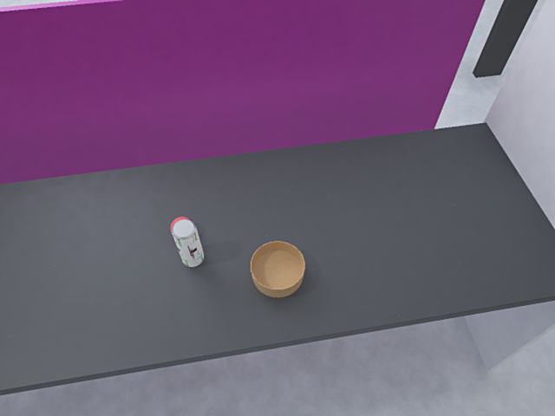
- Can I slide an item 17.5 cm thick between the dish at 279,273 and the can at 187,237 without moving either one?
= no
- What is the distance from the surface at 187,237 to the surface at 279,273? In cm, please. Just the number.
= 23.6
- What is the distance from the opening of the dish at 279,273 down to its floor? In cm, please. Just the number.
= 3.9
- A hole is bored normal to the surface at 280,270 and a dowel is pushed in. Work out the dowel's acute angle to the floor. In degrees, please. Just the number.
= 90
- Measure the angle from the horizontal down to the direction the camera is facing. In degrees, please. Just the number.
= 54
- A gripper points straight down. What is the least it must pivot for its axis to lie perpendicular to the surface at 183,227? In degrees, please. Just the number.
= 0
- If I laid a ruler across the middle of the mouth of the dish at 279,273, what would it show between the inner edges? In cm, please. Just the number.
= 12.3
